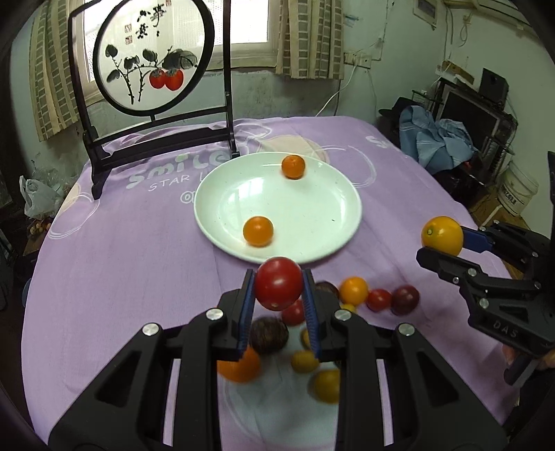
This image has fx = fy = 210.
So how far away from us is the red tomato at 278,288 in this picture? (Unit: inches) 3.9 in.
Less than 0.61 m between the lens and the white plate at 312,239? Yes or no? Yes.
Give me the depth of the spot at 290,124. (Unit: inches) 21.5 in.
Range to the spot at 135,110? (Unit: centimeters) 34.1 cm.
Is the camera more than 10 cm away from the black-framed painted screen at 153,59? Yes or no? Yes.
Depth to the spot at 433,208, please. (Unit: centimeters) 34.9 cm.
